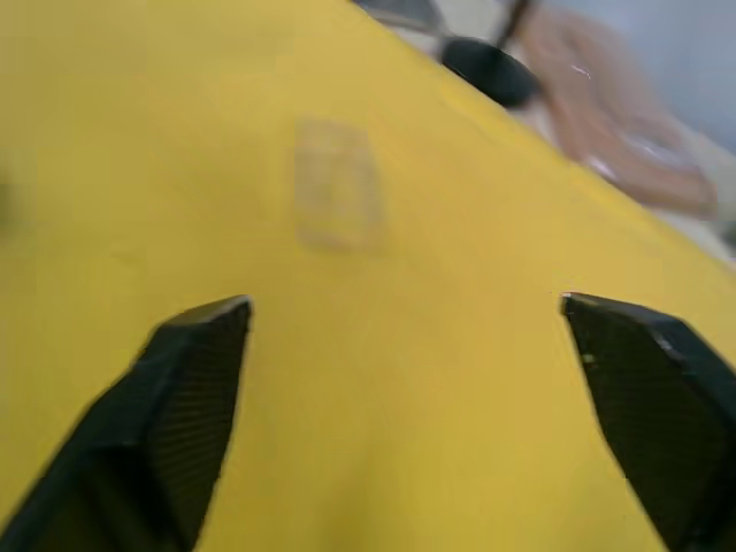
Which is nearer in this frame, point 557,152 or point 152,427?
point 152,427

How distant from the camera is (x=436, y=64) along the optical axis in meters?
0.36

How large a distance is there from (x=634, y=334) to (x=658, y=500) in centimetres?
2.6

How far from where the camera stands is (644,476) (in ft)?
0.24

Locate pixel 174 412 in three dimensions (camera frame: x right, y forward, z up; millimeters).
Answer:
(-27, 62, -19)

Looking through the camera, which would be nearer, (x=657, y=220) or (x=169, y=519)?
(x=169, y=519)

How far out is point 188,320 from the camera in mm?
78

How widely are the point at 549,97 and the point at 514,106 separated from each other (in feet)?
0.15

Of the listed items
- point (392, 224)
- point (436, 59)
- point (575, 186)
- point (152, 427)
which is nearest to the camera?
point (152, 427)

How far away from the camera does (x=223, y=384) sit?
8.0 centimetres

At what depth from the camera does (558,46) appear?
451 millimetres

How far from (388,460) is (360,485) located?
0.048 feet

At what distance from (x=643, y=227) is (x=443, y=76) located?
7.19 inches

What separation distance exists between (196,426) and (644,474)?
72 mm

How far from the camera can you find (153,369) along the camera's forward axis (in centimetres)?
6.4

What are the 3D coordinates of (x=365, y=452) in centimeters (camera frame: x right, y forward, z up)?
(-0.1, 15.9, -6.3)

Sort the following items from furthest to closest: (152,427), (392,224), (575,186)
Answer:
(575,186) > (392,224) > (152,427)

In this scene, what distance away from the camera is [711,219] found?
0.38 meters

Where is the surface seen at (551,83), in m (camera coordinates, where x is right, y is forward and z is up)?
(0.165, 0.403, 0.171)

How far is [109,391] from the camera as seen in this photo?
0.203 feet

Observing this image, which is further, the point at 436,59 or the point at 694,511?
the point at 436,59

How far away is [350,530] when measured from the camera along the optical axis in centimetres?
14.0
